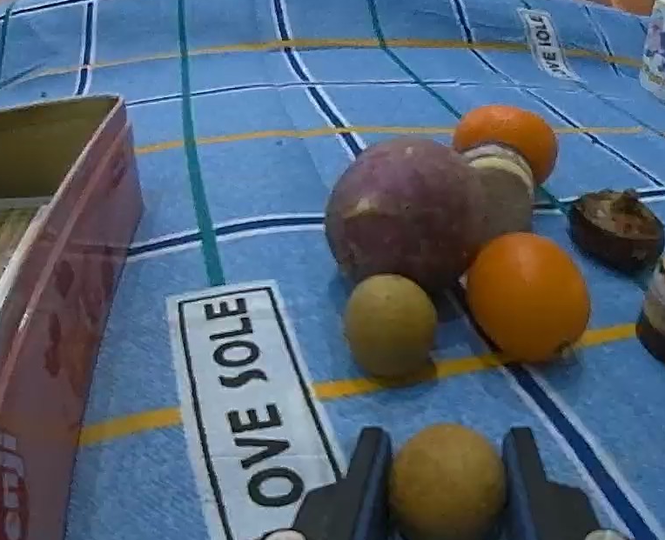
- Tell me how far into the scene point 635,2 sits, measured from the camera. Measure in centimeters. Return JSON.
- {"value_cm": 116.7}
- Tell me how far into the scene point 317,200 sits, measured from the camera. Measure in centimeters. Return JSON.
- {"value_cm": 21.7}
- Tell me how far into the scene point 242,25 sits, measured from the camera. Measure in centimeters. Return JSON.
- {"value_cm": 38.4}
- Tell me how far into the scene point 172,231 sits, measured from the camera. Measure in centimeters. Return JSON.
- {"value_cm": 19.9}
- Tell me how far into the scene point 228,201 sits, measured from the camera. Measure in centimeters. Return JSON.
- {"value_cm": 21.3}
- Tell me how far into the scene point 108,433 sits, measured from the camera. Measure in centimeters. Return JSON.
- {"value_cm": 12.9}
